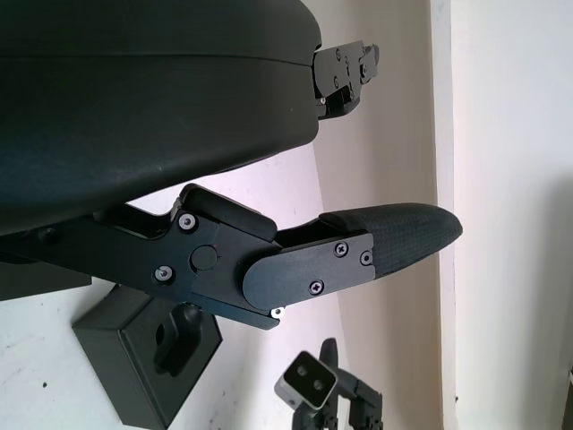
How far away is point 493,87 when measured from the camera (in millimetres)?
452

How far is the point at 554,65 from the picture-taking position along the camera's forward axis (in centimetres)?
42.3

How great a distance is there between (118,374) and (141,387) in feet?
0.05

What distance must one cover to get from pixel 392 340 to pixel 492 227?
11.10 inches

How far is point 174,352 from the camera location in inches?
9.28

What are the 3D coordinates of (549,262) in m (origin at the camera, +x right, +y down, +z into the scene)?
(0.384, 0.073, 0.508)

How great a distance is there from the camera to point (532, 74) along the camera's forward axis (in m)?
0.43

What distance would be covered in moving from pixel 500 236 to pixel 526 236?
3.3cm

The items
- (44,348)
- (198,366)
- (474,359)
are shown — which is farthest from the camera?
(474,359)

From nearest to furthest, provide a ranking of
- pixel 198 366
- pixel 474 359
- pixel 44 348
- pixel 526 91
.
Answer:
pixel 44 348 < pixel 198 366 < pixel 526 91 < pixel 474 359

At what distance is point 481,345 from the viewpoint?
59.8cm

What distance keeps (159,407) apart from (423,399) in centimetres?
63.4

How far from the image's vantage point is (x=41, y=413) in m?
0.18

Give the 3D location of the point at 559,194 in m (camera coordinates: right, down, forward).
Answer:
(0.370, -0.023, 0.472)

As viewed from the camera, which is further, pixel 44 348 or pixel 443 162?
pixel 443 162

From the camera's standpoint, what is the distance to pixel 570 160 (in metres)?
0.45

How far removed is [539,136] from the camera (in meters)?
0.46

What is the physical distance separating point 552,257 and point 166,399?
1.789ft

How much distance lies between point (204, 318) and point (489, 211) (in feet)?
1.45

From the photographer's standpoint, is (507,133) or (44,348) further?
(507,133)

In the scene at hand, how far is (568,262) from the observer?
499mm

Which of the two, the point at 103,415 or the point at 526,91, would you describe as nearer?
the point at 103,415

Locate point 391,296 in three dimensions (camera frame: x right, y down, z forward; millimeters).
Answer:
(188, 149, 622)
